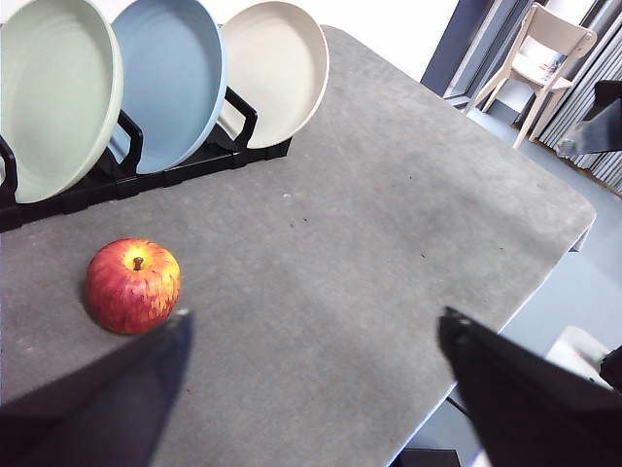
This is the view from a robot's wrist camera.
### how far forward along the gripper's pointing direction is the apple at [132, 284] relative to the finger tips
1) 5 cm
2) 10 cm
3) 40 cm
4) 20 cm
4

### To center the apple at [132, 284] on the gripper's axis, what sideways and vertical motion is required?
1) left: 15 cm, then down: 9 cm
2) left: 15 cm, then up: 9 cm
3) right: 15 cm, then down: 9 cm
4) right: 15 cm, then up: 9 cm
1

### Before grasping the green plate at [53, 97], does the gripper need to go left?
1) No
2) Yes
2

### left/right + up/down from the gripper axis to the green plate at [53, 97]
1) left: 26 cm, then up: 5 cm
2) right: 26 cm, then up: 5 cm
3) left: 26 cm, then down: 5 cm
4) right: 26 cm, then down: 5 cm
1

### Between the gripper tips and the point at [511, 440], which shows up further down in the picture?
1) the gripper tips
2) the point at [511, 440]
2

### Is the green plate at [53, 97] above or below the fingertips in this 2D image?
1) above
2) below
1

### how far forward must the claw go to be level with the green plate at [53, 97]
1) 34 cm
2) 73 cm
1

